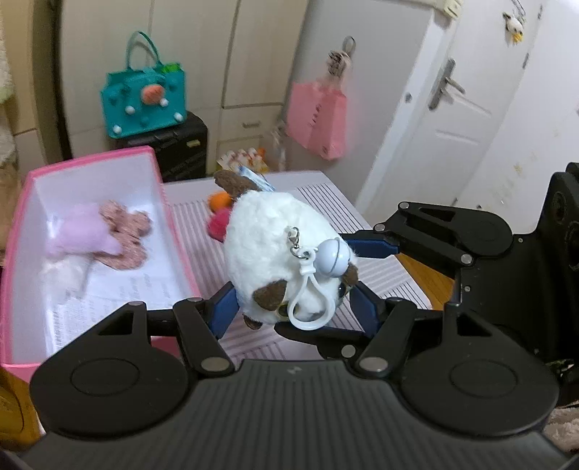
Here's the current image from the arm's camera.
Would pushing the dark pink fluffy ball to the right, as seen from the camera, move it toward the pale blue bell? Yes.
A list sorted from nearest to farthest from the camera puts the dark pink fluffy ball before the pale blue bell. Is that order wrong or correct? Wrong.
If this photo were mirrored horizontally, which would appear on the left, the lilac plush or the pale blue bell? The pale blue bell.
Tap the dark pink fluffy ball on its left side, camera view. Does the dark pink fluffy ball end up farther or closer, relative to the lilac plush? Farther.
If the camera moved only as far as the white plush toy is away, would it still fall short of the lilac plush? Yes.
